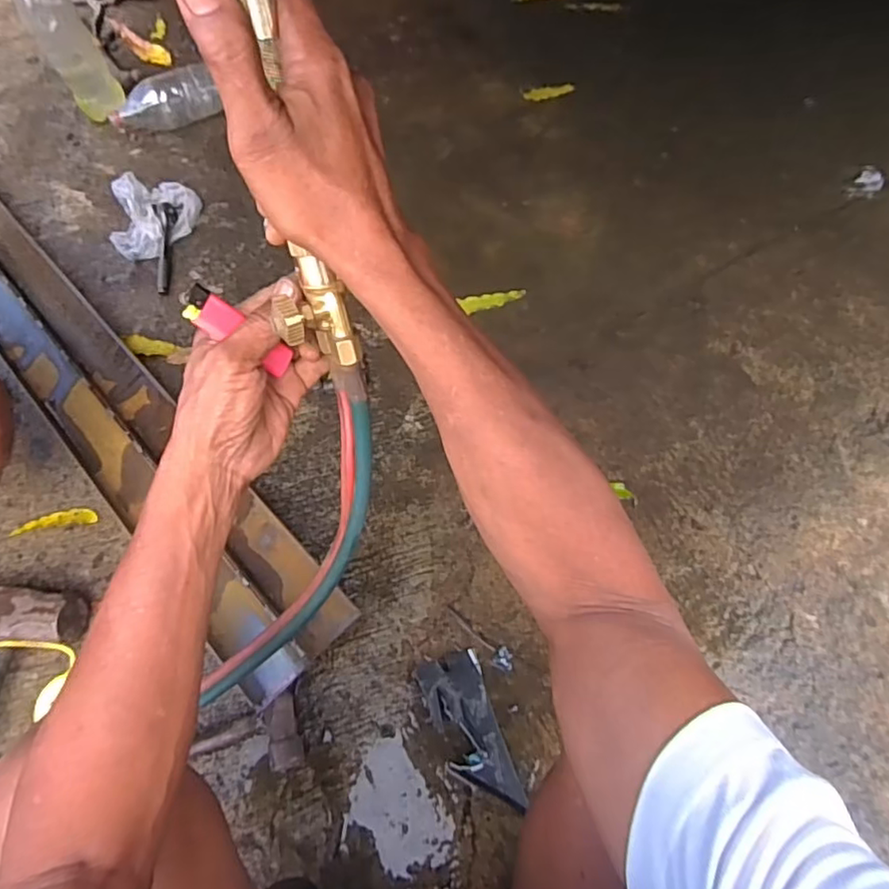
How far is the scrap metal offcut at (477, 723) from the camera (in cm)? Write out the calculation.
Edge pixels: (463, 649), (522, 815)
Real size ~ 19.8 cm
Size in the image = sqrt((522 - 463)**2 + (815 - 649)**2) = 176 px
Focal length ~ 610 px
Depth = focal length * real size / size in the image = 610 * 19.8 / 176 = 68.6 cm
